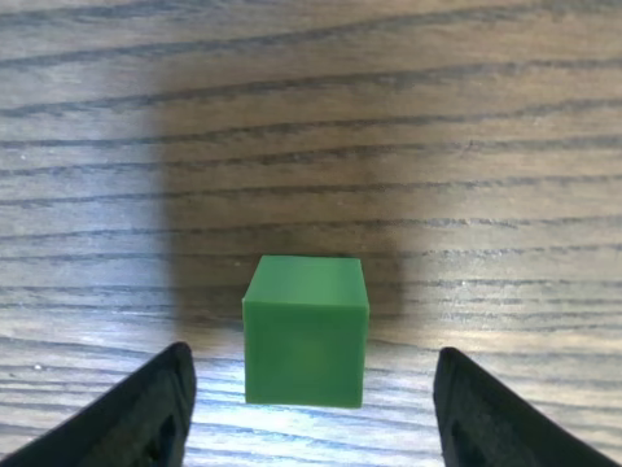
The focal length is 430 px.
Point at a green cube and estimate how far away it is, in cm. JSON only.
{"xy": [306, 297], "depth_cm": 9.0}
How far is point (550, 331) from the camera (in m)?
0.116
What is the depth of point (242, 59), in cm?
9.9
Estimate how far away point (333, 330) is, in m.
0.089
